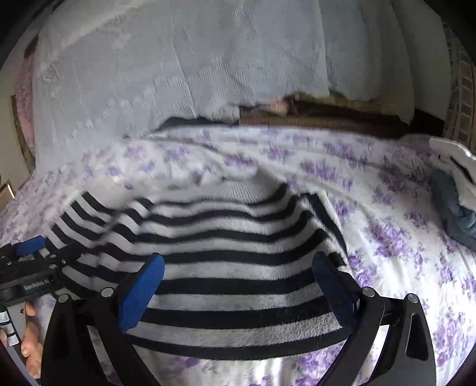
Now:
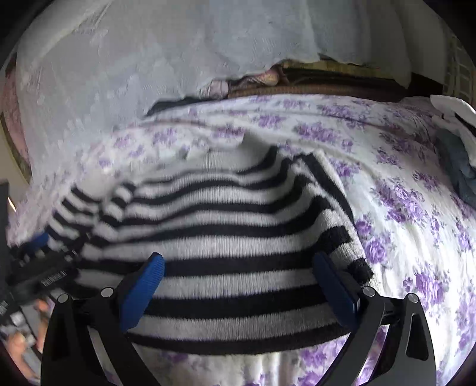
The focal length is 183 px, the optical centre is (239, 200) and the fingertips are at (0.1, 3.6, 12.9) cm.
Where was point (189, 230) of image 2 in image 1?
[207, 253]
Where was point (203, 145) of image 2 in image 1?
[215, 171]
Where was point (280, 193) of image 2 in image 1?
[286, 225]
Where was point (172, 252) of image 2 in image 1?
[191, 270]
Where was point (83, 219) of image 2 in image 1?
[93, 225]
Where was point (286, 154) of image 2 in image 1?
[295, 191]
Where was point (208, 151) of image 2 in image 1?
[221, 179]
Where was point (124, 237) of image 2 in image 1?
[141, 251]
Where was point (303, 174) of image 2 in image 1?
[308, 209]
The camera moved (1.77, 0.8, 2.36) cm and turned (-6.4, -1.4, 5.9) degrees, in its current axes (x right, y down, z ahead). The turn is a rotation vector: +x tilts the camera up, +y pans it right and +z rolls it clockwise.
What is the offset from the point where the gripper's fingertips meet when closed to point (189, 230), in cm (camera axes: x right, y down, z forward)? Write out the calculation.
Match in image 1: (207, 253)
Lens distortion: small
Without the rotation = (207, 253) rotated by (6.4, 1.4, -5.9) degrees = (217, 234)
Parallax in x = 217 − 189 = 28 px
Pixels from centre = 217 − 239 = -22 px
Depth = (focal length × move right − pixels from centre × move ahead) / parallax = (183 × 1.77 − (-22) × 2.36) / 28 = (323.91 − (-51.92)) / 28 = 375.83 / 28 = 13.4 cm
Right of the camera = (x − centre x) × depth / focal length = (189 − 239) × 13.4 / 183 = -3.7 cm
Down from the camera = (y − centre y) × depth / focal length = (230 − 200) × 13.4 / 183 = 2.2 cm
Offset = (right, down, depth) − fingertips = (-3.7, 2.2, 13.4) − (0.1, 3.6, 12.9) = (-3.8, -1.4, 0.5) cm
Between the fingers? maybe
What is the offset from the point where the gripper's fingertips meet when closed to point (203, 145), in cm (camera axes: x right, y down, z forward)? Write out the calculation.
Match in image 1: (215, 171)
Lens distortion: too large to triangulate
Depth ≈ 29.2 cm
Right of the camera ≈ -6.0 cm
Down from the camera ≈ -9.4 cm
Offset = (right, down, depth) − fingertips = (-6.0, -9.4, 29.2) − (0.1, 3.6, 12.9) = (-6.1, -13.0, 16.3) cm
Between the fingers? no
